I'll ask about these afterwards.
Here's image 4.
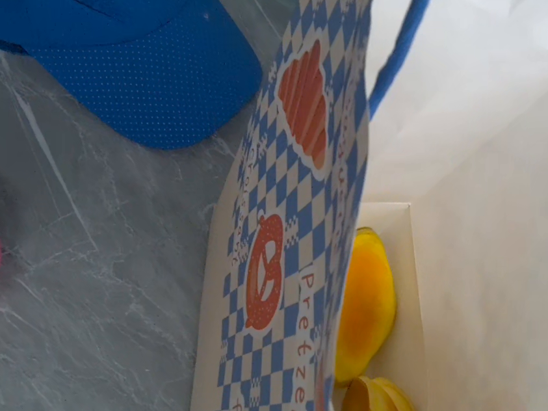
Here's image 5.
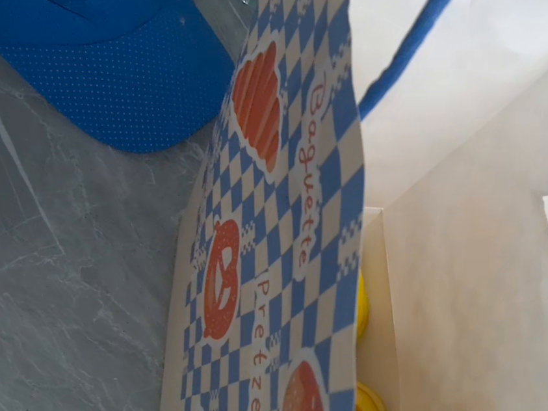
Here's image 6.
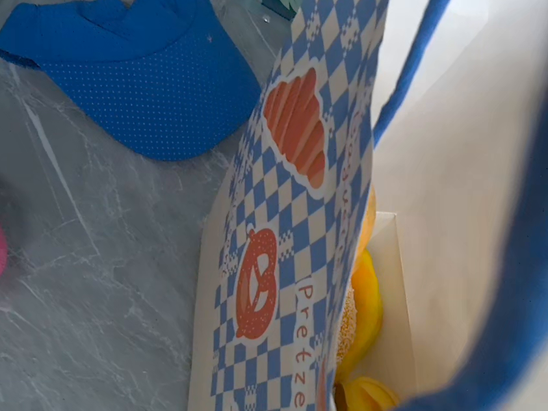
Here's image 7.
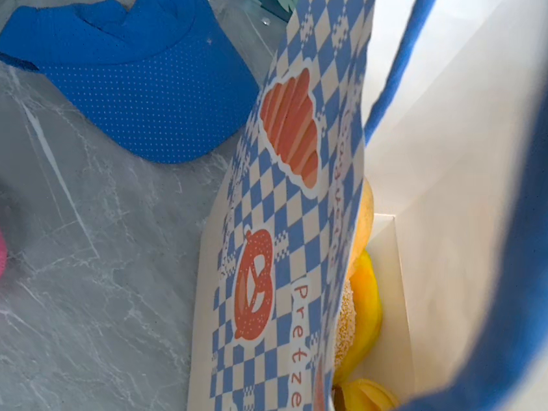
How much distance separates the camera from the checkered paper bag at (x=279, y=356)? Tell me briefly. 16.9 centimetres.
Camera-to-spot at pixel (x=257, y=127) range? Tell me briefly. 24.2 centimetres.
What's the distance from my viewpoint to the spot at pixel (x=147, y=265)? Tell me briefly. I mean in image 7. Somewhere near 36.9 centimetres.
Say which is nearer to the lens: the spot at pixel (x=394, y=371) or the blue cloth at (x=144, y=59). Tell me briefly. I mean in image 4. Pretty sure it's the spot at pixel (x=394, y=371).
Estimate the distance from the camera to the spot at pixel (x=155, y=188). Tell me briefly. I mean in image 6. Roughly 40.0 centimetres from the viewpoint.
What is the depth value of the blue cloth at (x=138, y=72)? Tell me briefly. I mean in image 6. 41.0 centimetres from the camera.
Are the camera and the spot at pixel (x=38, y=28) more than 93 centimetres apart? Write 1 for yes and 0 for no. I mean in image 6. 0
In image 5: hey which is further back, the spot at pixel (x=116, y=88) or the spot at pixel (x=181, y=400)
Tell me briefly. It's the spot at pixel (x=116, y=88).
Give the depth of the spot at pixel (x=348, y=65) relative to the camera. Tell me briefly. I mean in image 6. Roughly 13.8 centimetres from the viewpoint.
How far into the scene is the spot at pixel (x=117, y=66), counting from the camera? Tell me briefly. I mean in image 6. Roughly 40.6 centimetres from the viewpoint.
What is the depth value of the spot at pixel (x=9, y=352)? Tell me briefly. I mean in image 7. About 31.6 centimetres.
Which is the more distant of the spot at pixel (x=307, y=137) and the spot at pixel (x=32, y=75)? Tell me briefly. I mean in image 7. The spot at pixel (x=32, y=75), I'd say.
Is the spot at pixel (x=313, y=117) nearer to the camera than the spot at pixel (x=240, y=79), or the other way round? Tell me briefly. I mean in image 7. It looks like the spot at pixel (x=313, y=117) is nearer.
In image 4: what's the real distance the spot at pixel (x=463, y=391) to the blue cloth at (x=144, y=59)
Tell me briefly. About 34.1 centimetres apart.
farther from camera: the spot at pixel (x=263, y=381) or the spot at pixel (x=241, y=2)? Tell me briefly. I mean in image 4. The spot at pixel (x=241, y=2), by depth.
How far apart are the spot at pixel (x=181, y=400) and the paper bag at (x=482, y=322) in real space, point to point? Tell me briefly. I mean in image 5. Around 17.0 centimetres.
